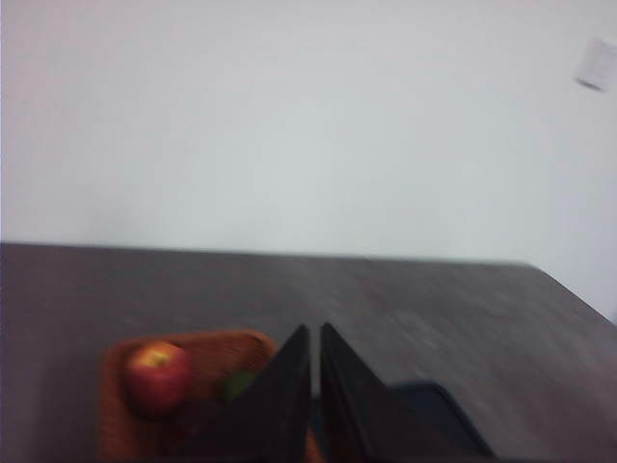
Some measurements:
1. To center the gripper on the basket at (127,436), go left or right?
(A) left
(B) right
(A)
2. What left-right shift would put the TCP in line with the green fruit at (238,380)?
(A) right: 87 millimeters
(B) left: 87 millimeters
(B)
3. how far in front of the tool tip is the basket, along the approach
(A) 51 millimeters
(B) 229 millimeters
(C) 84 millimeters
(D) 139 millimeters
(B)
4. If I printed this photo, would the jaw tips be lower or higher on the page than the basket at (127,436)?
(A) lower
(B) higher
(B)
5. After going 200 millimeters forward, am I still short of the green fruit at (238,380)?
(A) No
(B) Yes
(B)
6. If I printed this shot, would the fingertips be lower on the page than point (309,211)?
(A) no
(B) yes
(B)
